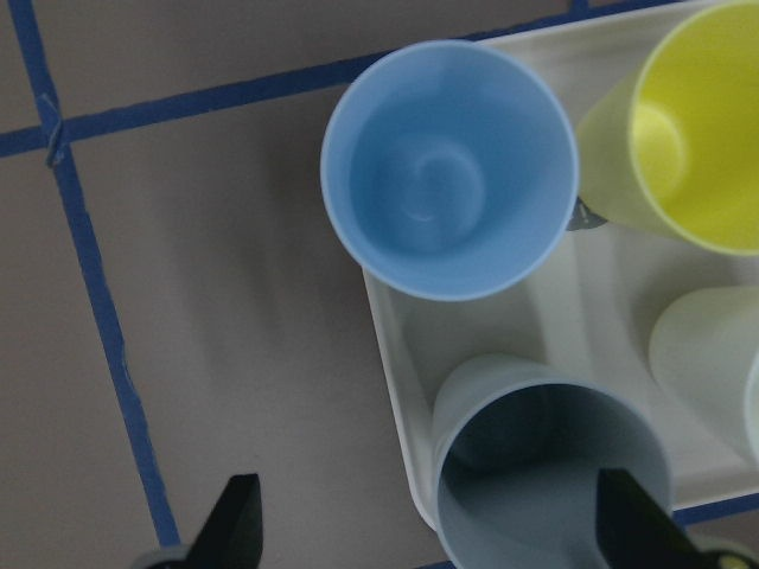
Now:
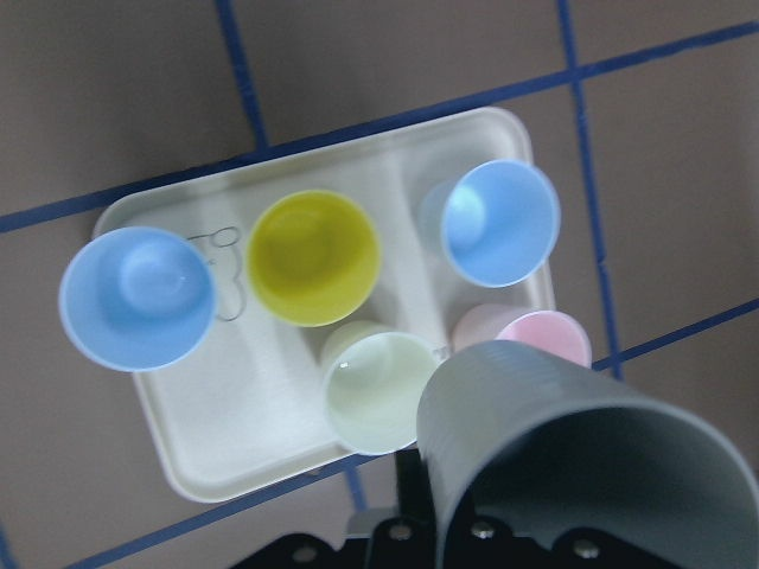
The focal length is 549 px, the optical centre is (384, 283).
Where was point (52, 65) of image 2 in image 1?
out of view
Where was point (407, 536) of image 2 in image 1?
on the gripper
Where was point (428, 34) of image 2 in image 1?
out of view
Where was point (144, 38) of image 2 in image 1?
out of view
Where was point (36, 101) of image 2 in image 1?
out of view
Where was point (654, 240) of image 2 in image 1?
out of view
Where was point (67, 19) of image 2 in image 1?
out of view
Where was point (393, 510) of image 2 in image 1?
on the gripper
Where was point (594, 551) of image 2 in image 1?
on the gripper
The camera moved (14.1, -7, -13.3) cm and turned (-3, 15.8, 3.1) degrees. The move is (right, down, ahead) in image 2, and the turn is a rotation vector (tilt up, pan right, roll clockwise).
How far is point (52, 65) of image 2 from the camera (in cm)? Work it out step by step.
Match in image 1: out of view, so can't triangulate
Depth by eye ≈ 33.5 cm
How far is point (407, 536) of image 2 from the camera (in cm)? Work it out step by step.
Match in image 1: it moves with the camera, so can't triangulate
Depth by eye ≈ 11.1 cm
